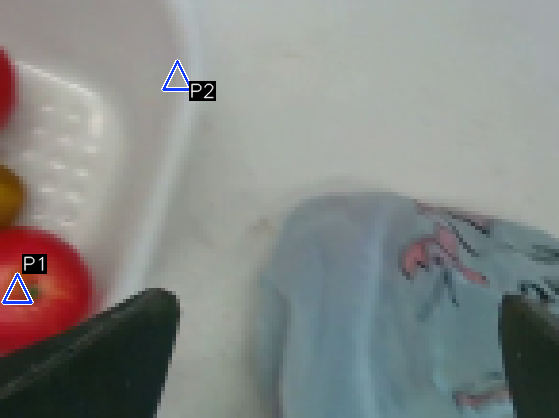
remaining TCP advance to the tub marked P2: 167 mm.
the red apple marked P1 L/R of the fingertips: Left.
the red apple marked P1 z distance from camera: 297 mm.
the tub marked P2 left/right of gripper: Left.
